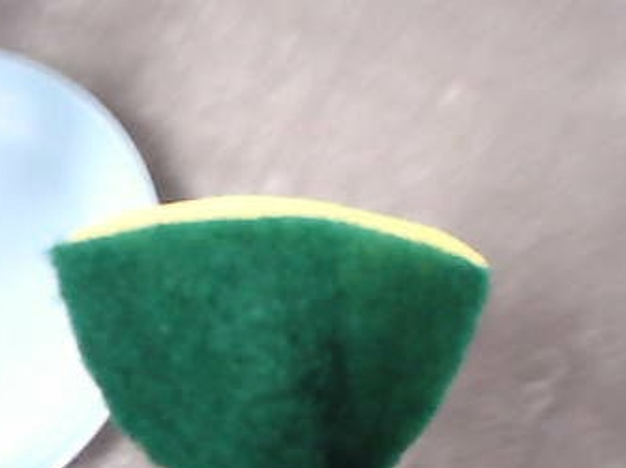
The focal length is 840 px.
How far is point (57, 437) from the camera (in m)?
0.297
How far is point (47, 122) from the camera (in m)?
0.337
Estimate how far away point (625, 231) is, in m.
0.329
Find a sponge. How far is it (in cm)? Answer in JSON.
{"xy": [274, 343], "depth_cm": 13.5}
